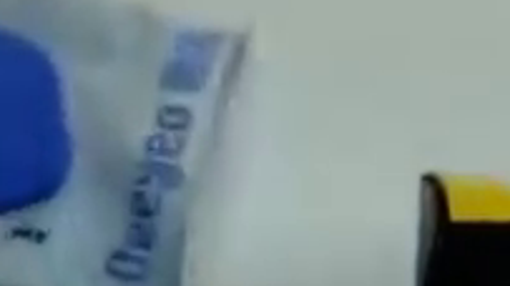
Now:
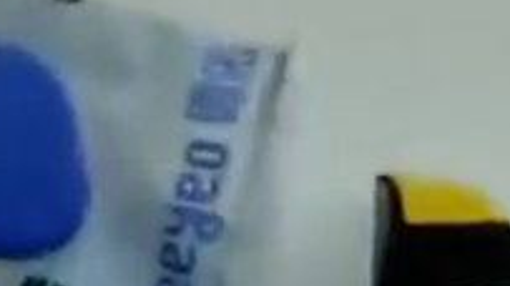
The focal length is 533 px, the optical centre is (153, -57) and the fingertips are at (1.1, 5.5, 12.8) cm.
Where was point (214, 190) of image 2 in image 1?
[179, 147]
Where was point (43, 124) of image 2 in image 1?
[34, 96]
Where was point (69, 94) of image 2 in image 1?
[58, 71]
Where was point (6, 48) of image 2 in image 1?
[3, 33]
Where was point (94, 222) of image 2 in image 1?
[75, 179]
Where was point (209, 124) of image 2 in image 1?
[178, 93]
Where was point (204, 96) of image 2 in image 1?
[176, 71]
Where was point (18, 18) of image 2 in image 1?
[17, 6]
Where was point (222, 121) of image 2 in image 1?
[188, 90]
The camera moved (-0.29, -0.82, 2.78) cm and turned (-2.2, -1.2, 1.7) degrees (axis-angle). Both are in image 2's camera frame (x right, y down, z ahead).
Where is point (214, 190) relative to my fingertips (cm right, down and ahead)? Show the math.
In image 1: (179, 147)
Lens distortion: too large to triangulate
Depth ≈ 12.4 cm
Right of the camera ≈ 1.5 cm
Down from the camera ≈ 6.3 cm
Offset = (right, down, depth) - fingertips = (1.5, 6.3, 12.4) - (1.1, 5.5, 12.8) = (0.4, 0.8, -0.4) cm
Would the fingertips close on that exact spot? yes
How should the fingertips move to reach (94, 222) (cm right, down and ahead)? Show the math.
In image 1: (75, 179)
Lens distortion: too large to triangulate
Depth ≈ 13.7 cm
Right of the camera ≈ -1.7 cm
Down from the camera ≈ 8.0 cm
Offset = (right, down, depth) - fingertips = (-1.7, 8.0, 13.7) - (1.1, 5.5, 12.8) = (-2.8, 2.5, 0.9) cm
Would the fingertips close on that exact spot? no
